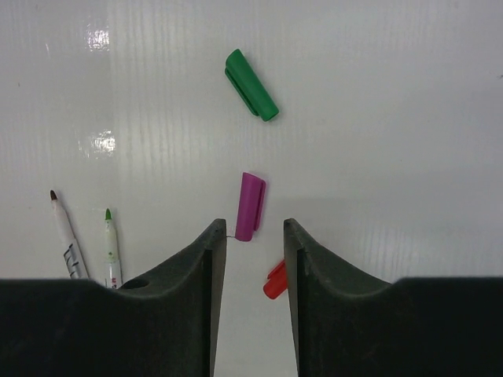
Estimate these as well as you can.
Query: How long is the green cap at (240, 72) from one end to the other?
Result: approximately 1.6 in
